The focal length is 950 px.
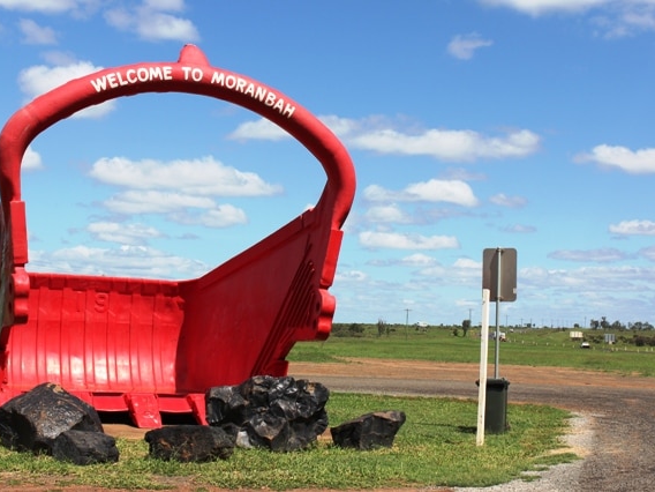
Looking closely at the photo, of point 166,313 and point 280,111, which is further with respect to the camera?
point 166,313

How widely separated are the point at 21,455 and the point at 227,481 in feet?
7.78

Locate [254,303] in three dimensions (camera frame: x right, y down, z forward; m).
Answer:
(-1.10, 0.86, 14.20)

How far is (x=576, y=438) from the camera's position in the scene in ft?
43.7

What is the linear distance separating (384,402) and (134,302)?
5788 mm

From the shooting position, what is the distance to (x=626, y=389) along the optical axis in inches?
1025

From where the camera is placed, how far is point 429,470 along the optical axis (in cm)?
939

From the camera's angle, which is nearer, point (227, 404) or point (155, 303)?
point (227, 404)

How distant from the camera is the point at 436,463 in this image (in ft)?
32.9

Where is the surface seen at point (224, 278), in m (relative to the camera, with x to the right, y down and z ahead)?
(-1.63, 0.52, 14.97)

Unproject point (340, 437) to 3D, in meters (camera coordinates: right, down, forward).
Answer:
(0.15, 2.22, 11.01)

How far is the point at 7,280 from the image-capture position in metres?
11.4

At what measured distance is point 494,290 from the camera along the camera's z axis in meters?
13.8

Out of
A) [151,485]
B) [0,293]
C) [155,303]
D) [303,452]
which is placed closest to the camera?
[151,485]

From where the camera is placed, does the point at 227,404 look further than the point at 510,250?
No

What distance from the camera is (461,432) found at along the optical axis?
13583 mm

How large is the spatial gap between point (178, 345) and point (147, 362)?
0.61m

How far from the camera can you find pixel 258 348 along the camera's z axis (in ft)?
45.2

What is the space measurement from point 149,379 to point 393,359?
1072 inches

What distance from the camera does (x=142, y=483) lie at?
317 inches

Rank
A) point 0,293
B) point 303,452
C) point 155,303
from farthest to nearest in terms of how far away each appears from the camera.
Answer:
point 155,303 > point 0,293 > point 303,452

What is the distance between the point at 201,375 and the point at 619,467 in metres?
6.88

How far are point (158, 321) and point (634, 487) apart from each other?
8.61 metres
